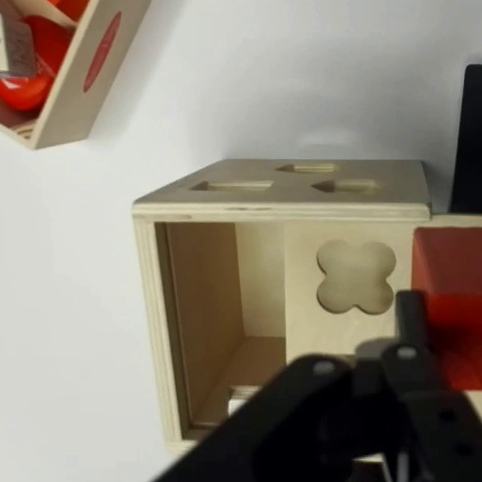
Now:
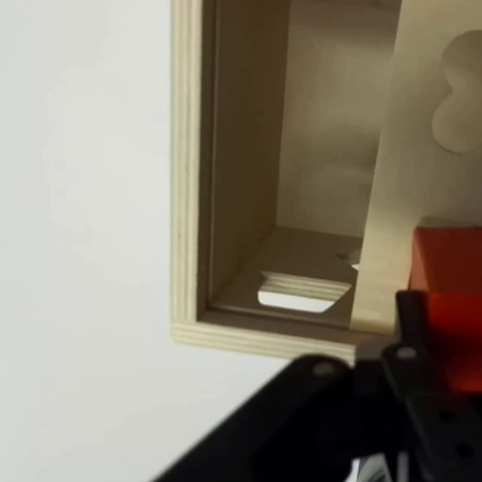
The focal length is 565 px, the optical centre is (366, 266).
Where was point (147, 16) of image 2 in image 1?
[129, 199]
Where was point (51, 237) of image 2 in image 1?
[76, 363]
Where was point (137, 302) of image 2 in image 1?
[147, 405]
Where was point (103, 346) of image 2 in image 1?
[125, 440]
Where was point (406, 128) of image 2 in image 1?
[300, 300]
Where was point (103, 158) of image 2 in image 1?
[109, 301]
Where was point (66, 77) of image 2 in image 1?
[75, 247]
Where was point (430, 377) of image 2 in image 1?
on the gripper
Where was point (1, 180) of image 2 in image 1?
[34, 326]
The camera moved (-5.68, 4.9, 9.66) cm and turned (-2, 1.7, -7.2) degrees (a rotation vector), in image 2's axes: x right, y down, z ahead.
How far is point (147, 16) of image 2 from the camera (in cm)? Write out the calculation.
Same point in image 1: (129, 199)
Lens distortion: small
Corrected for the turn = (129, 199) rotated by (2, -1.7, 7.2) degrees = (119, 147)
Disparity in y = 147 − 16 = 131 px
Pixels from centre = 147 − 266 = -119 px
Depth = (focal length × move down − pixels from centre × move ahead) ÷ disparity = (565 × 4.9 − (-119) × 9.66) ÷ 131 = (2768.5 − (-1149.54)) ÷ 131 = 3918.04 ÷ 131 = 29.9 cm
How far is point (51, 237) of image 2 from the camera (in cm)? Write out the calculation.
Same point in image 1: (76, 363)
Lens distortion: small
Corrected for the turn = (76, 363) rotated by (2, -1.7, 7.2) degrees = (47, 306)
Disparity in y = 306 − 237 = 69 px
Pixels from centre = 306 − 266 = 40 px
Depth = (focal length × move down − pixels from centre × move ahead) ÷ disparity = (565 × 4.9 − 40 × 9.66) ÷ 69 = (2768.5 − 386.4) ÷ 69 = 2382.1 ÷ 69 = 34.5 cm
